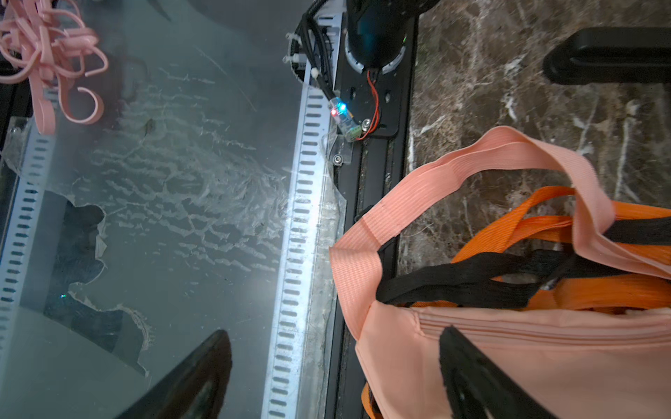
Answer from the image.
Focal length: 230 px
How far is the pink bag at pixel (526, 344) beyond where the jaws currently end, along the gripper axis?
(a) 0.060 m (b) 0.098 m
a
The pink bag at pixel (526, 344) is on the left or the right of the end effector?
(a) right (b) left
a
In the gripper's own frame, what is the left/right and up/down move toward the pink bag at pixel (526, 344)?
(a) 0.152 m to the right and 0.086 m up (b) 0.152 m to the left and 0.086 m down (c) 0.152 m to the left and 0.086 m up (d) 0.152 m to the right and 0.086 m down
d
